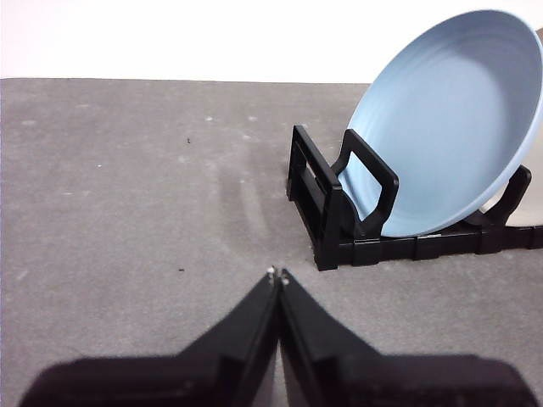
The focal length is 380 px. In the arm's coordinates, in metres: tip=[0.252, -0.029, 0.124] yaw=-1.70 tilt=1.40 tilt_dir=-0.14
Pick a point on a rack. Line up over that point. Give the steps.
Rack: pixel (339, 204)
Going straight down, the gripper lands: below the picture
Error right in the picture ≈ 0.049 m
Error up in the picture ≈ 0.143 m
Picture right, in the arm's axes = (cos(yaw), sin(yaw)) = (cos(-1.70), sin(-1.70)) = (-0.129, -0.992)
Picture up, in the arm's axes = (-sin(yaw), cos(yaw)) = (0.992, -0.129)
Move = error right * picture right + error up * picture up = 0.049 * (-0.129, -0.992) + 0.143 * (0.992, -0.129) = (0.136, -0.067) m
New position = tip + move = (0.252, -0.029) + (0.136, -0.067) = (0.388, -0.096) m
Length of the move = sqrt(0.136^2 + (-0.067)^2) = 0.152 m
Lined up already (within 0.02 m)? 0.152 >= 0.02, so no
